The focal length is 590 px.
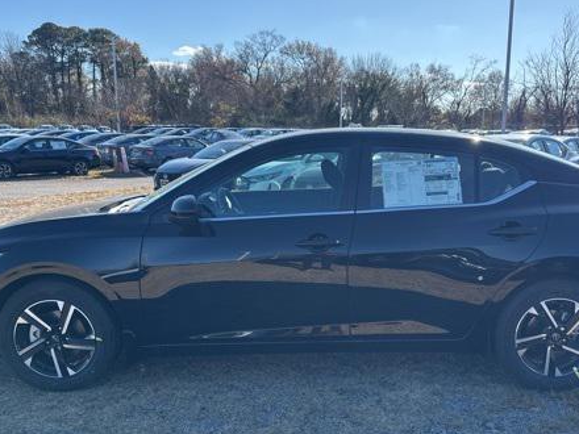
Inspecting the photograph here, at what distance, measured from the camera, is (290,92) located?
6481 cm

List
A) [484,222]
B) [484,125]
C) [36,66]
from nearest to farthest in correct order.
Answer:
[484,222], [484,125], [36,66]

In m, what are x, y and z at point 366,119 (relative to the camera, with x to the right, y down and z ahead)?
(8.09, -10.23, 62.12)

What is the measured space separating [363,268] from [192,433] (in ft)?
4.50

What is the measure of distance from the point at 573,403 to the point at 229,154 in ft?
8.82

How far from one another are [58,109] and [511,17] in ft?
198

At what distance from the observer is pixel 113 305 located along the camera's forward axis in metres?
3.70

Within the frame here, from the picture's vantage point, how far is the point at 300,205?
12.2ft

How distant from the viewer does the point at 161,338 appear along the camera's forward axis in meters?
3.72

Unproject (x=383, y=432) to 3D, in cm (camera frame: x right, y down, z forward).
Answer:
(53, 121, 325)

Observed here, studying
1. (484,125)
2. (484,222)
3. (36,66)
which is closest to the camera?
(484,222)

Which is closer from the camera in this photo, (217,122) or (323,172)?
(323,172)

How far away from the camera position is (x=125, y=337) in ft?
12.3

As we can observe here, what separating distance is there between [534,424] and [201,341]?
205 cm

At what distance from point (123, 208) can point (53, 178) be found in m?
19.6

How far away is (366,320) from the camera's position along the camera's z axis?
363cm

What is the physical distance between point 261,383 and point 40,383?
1401 millimetres

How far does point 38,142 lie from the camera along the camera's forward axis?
21874 mm

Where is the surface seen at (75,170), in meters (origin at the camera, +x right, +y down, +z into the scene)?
(-7.97, -1.73, 22.58)

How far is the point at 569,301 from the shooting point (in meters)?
3.62

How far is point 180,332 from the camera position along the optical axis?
146 inches

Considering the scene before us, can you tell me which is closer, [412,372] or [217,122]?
[412,372]
